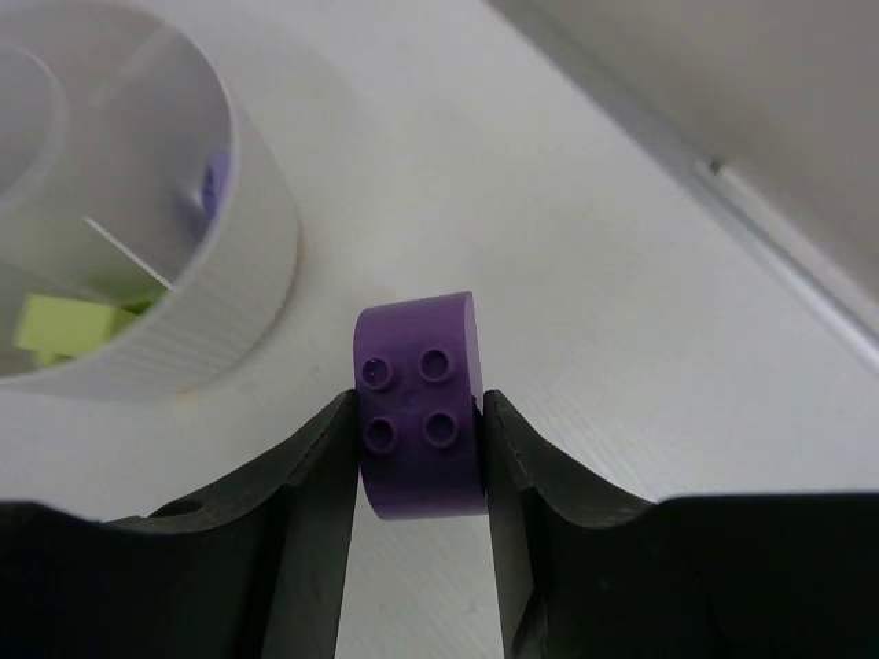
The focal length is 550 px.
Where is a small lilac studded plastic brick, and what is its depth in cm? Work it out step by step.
Pixel: (416, 353)
Opposite edges: (414, 301), (426, 516)
Apparent span = √((426 - 414)² + (516 - 301)²) = 215 px
True span ≈ 5.7 cm
Depth = focal length · true span / apparent span = 550 · 5.7 / 215 = 14.6 cm
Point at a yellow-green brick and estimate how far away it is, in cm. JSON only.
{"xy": [59, 326], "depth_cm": 18.5}
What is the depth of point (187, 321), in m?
0.186
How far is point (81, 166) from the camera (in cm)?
18.7
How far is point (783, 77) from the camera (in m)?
0.237
